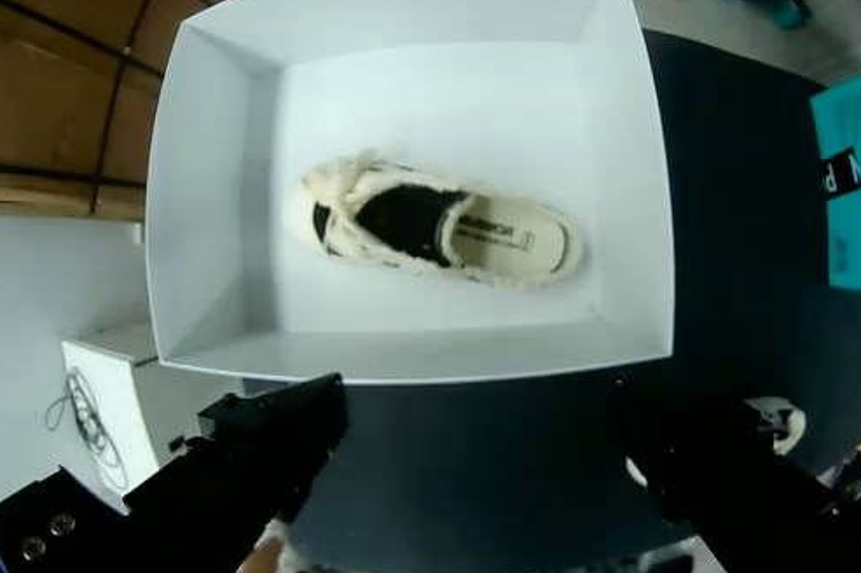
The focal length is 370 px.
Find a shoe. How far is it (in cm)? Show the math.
Location: (367, 208)
Edge pixels: (420, 274), (447, 180)
Size in pixels = sqrt((447 - 420)^2 + (274 - 180)^2) = 98 px
Actual size ≈ 7.7 cm
Depth = focal length * actual size / size in pixels = 370 * 7.7 / 98 = 29.1 cm
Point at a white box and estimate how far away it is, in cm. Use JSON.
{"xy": [491, 67], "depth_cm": 34.1}
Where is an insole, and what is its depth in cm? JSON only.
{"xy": [503, 238], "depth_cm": 31.7}
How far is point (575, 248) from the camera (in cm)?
31.0
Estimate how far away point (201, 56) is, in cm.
24.2
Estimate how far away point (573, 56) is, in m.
0.342
